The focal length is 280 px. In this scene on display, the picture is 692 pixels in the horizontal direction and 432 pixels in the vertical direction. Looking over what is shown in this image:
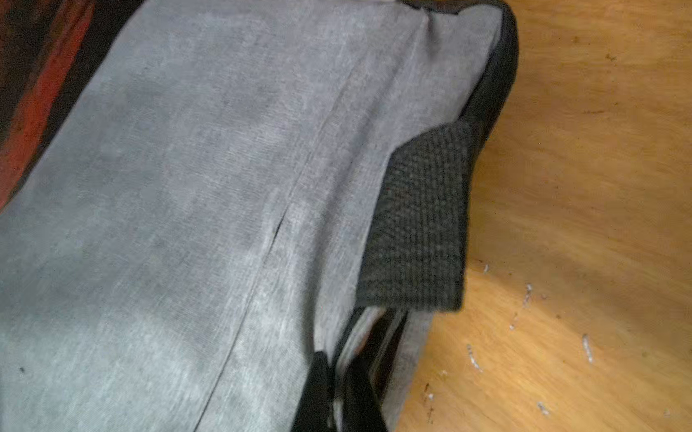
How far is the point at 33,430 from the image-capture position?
0.13m

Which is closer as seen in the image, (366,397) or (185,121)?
(366,397)

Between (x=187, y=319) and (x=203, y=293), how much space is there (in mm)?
13

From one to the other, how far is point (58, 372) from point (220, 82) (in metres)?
0.17

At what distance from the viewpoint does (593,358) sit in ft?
0.46

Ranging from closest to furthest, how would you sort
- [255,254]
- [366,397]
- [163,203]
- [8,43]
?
[366,397]
[255,254]
[163,203]
[8,43]

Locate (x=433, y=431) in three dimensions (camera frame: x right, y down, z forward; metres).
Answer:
(0.046, 0.107, 0.155)

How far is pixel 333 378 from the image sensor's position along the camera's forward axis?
0.09m

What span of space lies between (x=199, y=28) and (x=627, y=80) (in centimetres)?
25.0

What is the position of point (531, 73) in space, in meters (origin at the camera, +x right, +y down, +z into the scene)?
(0.109, -0.079, 0.172)

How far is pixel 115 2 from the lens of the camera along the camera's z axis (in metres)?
0.32

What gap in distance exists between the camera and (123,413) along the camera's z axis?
121mm

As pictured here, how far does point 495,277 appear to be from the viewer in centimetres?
15.8

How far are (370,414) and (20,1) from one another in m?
0.48

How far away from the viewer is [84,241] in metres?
0.15

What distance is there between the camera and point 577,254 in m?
0.15

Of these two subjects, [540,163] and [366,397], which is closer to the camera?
[366,397]

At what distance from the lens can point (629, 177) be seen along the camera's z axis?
0.15m

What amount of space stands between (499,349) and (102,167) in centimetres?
25.4

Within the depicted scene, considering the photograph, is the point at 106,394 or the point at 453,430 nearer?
the point at 106,394

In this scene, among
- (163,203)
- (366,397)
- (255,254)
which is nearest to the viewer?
(366,397)

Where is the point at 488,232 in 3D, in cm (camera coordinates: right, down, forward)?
(7.9, 0.9, 16.2)

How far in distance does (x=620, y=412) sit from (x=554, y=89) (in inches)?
6.02
